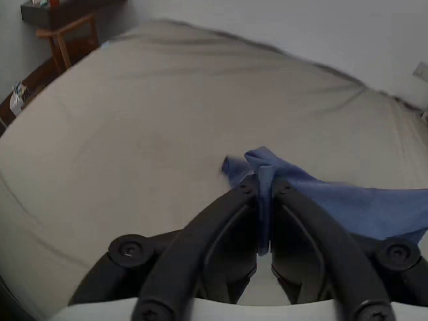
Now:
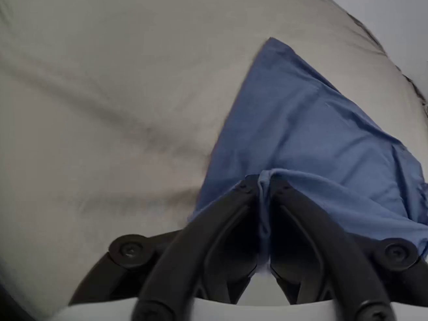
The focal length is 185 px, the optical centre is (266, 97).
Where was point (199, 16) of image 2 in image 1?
[150, 189]
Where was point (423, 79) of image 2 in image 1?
[413, 90]
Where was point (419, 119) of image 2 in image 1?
[415, 146]
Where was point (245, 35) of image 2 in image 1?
[189, 193]
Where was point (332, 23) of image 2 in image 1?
[289, 100]
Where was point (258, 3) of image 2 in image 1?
[199, 136]
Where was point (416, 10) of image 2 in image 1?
[381, 29]
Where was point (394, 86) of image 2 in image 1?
[376, 131]
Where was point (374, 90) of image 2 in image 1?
[343, 166]
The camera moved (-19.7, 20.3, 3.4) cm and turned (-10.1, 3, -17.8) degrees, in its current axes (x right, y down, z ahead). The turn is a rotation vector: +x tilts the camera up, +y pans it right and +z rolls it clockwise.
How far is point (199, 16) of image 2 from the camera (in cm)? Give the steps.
Same point in image 1: (150, 189)
Lens distortion: too large to triangulate
Depth by eye: about 30.3 cm
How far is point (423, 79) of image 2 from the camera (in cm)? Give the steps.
Same point in image 1: (413, 90)
Lens distortion: too large to triangulate
Depth by eye: about 99.6 cm
